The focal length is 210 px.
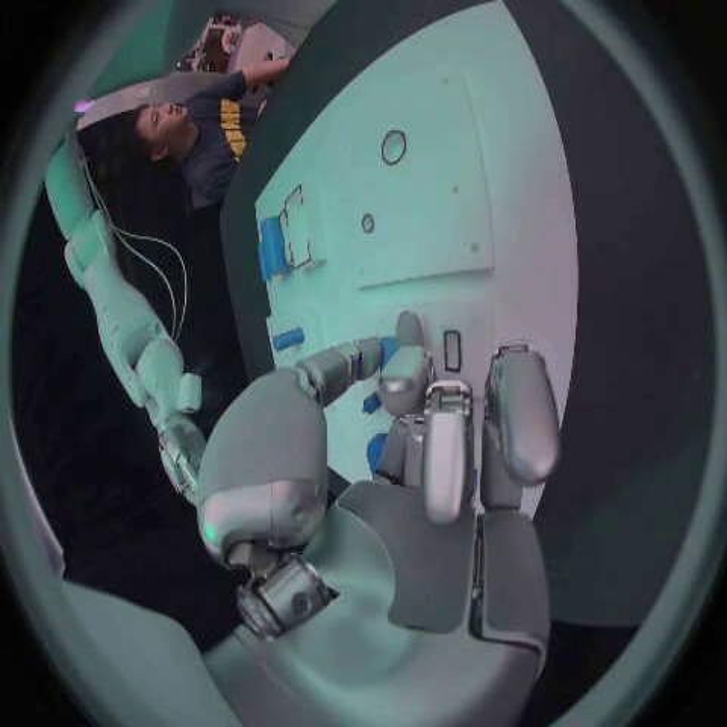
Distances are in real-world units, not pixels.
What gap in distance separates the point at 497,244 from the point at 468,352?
58mm

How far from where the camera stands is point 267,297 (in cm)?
33.1

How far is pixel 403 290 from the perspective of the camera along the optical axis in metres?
0.15

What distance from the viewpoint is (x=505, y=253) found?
9.9cm

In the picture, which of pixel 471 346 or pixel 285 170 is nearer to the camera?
pixel 471 346

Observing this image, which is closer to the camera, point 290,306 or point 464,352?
point 464,352

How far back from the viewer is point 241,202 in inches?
13.27

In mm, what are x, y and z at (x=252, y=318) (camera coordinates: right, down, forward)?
(-251, -82, 408)

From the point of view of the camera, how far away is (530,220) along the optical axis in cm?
8.4

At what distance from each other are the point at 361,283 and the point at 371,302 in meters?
0.01

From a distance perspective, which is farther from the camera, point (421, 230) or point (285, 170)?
point (285, 170)

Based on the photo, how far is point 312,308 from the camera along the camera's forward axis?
0.762 feet

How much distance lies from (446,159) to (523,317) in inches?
3.63

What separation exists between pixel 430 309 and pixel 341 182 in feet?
0.41

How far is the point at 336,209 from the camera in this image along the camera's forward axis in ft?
0.56

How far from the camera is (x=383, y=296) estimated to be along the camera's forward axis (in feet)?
0.54

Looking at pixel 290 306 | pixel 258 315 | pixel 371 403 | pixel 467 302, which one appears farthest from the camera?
pixel 258 315

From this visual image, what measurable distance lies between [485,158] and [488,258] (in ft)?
0.17

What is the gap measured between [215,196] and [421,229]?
834 millimetres

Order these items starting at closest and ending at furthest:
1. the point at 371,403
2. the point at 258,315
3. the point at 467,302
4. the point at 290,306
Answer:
1. the point at 467,302
2. the point at 371,403
3. the point at 290,306
4. the point at 258,315

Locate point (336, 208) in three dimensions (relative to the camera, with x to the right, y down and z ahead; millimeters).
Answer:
(-28, -118, 171)

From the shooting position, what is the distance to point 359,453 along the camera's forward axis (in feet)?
0.84

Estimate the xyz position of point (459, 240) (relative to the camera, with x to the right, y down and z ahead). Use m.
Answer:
(0.057, -0.061, 0.110)
